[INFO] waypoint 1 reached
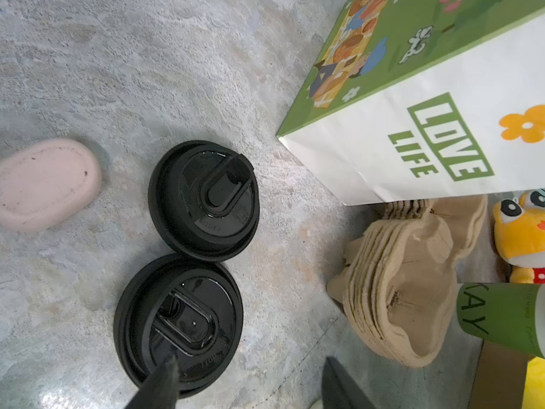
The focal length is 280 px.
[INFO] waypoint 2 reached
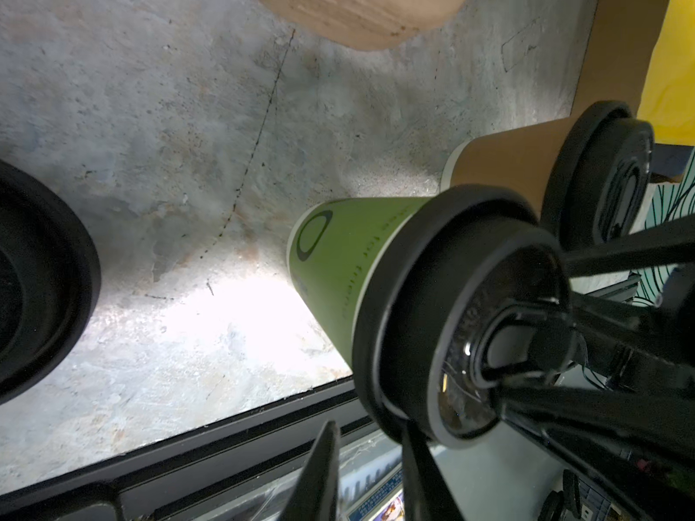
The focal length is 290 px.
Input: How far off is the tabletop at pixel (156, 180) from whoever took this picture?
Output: About 137 millimeters.
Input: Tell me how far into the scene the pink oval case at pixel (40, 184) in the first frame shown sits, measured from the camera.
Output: About 139 millimeters.
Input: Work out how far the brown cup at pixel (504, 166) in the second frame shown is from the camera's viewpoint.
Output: About 173 millimeters.
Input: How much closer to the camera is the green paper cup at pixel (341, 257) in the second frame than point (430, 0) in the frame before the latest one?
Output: 91 millimeters.
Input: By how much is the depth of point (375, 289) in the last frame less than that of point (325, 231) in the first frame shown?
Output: 215 millimeters.
